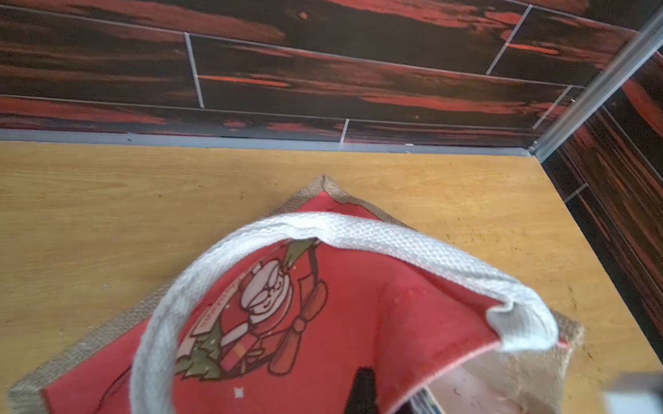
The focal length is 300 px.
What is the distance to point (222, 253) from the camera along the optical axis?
163mm

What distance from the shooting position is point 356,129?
53.7 centimetres

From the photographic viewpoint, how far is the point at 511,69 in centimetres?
47.4

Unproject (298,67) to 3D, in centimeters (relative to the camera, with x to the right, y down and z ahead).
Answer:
(-4.1, -18.0, 42.5)

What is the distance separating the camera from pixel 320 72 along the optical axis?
0.435 metres

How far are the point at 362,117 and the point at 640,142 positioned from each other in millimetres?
508

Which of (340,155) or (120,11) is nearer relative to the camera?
(120,11)

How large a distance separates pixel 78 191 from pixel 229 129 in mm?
198

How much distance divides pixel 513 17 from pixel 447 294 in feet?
1.518

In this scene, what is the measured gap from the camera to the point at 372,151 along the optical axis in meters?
0.559

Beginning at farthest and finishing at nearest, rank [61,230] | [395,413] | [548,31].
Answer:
[548,31] → [61,230] → [395,413]

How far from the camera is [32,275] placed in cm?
36.1

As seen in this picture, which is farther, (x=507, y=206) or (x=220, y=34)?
(x=507, y=206)

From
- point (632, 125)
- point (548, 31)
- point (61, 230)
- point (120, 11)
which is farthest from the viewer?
point (632, 125)

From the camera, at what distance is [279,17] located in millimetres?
370

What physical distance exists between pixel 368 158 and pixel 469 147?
0.842ft

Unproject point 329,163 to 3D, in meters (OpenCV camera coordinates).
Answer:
(0.000, -0.068, 0.515)

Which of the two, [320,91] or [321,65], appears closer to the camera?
[321,65]

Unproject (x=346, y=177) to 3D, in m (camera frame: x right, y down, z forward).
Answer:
(0.029, -0.045, 0.505)

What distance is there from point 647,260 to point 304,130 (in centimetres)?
65.6

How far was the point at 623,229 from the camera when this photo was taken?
50.5 cm

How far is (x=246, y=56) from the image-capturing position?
1.331ft

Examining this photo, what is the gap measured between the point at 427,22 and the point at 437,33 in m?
0.025
